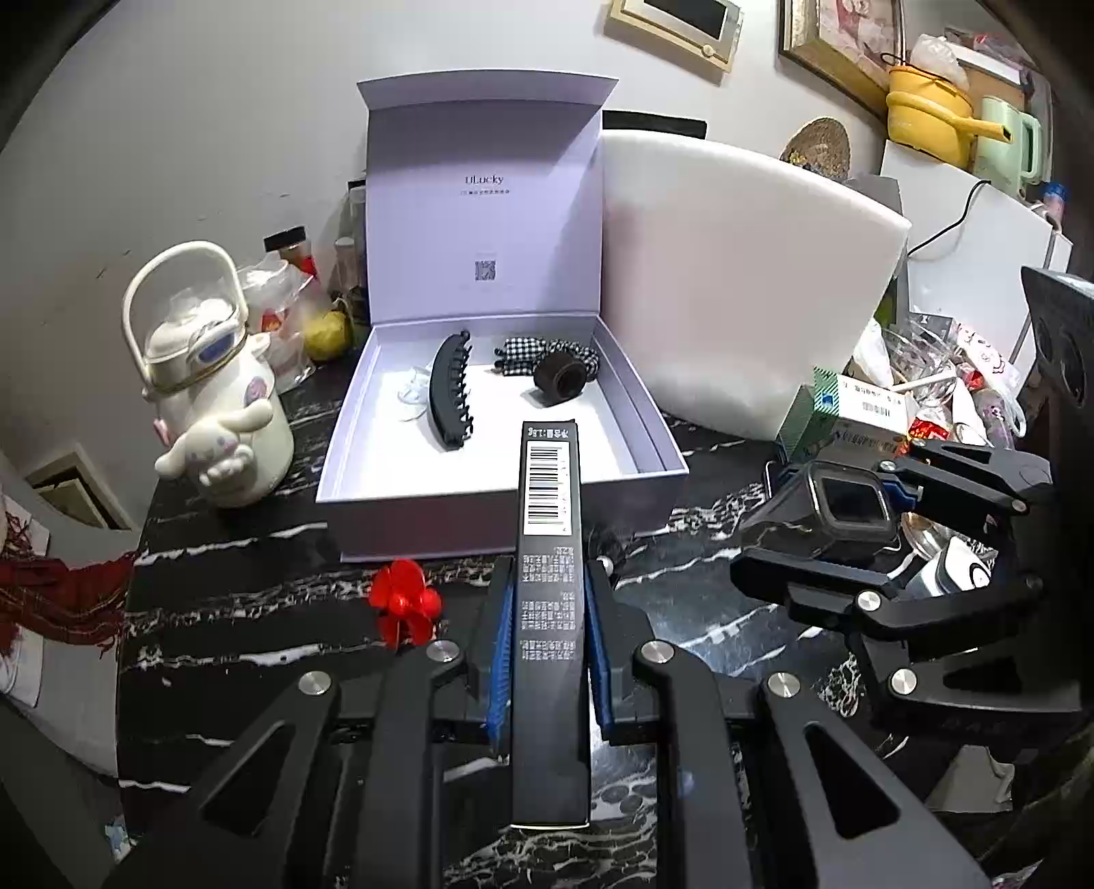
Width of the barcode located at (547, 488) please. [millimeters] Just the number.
13
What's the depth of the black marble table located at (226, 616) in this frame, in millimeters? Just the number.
207
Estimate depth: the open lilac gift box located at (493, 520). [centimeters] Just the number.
24
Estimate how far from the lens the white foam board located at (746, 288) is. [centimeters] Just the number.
29
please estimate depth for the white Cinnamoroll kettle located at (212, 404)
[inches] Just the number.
8
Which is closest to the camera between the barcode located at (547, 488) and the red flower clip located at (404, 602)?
barcode
